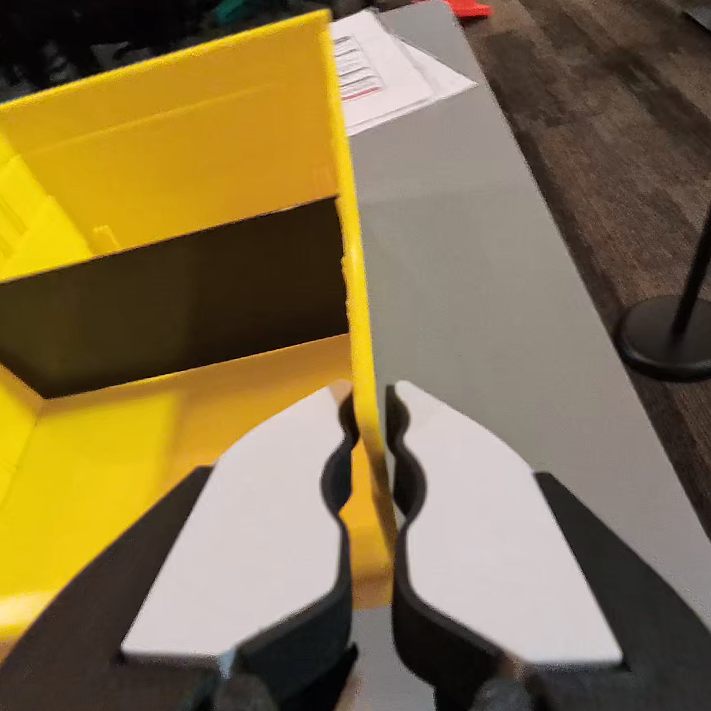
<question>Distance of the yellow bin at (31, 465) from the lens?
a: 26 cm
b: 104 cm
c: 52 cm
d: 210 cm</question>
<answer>a</answer>
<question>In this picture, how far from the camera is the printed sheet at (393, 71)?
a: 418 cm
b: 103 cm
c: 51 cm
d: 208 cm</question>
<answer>c</answer>
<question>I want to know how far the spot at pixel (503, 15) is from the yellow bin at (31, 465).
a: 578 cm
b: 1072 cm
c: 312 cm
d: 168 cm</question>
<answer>c</answer>
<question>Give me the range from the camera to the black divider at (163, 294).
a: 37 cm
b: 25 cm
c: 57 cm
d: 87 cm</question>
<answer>b</answer>
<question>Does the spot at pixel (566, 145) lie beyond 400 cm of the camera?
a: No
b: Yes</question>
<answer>a</answer>
